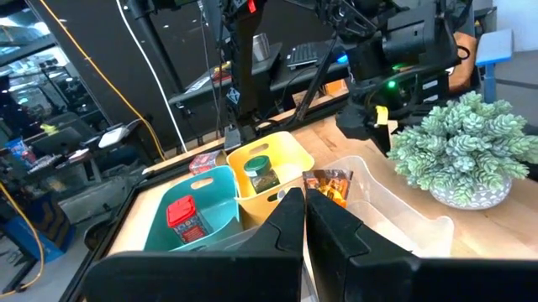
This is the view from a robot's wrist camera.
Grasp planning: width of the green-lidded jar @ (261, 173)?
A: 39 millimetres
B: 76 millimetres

A

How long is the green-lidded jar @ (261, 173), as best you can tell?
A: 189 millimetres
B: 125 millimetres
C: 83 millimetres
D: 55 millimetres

D

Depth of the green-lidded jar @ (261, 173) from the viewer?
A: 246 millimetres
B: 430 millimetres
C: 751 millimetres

B

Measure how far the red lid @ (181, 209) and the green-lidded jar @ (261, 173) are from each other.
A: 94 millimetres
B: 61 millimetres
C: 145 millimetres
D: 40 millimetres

C

